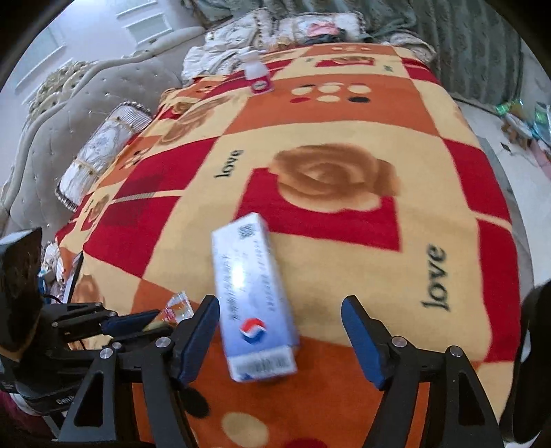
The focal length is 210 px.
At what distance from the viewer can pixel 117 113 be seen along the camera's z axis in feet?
2.37

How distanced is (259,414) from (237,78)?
0.78 m

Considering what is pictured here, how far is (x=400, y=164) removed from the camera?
0.18 m

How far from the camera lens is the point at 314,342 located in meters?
0.14

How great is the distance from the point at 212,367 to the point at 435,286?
0.600 feet

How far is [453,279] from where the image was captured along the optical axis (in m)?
0.12

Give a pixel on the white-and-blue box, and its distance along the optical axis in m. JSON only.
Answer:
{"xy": [255, 303], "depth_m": 0.139}

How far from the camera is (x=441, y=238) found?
0.451 ft

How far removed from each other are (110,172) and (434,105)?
3.238 ft

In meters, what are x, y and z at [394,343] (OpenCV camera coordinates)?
(0.048, 0.040, 0.071)

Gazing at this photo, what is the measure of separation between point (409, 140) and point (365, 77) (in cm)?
25.6

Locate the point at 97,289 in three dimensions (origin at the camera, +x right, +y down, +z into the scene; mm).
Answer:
(-278, 69, 235)

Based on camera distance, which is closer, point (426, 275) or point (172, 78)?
point (426, 275)

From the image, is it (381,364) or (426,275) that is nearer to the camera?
(381,364)

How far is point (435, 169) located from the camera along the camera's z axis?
0.552 feet

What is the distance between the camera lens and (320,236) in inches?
6.82

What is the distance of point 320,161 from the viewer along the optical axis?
0.22m

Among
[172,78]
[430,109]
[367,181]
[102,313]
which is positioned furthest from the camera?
[172,78]
